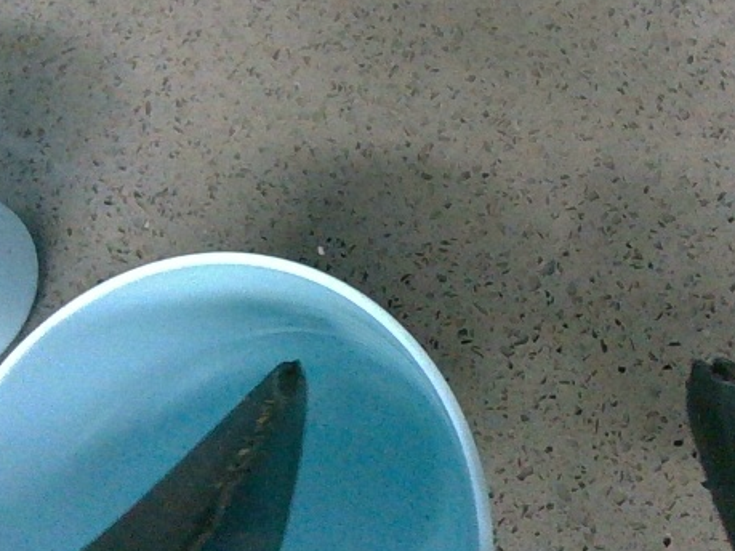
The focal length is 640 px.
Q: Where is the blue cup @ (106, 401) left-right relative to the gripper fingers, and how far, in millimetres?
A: left: 67
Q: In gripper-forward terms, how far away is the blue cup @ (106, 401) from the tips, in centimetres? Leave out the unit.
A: 1.0
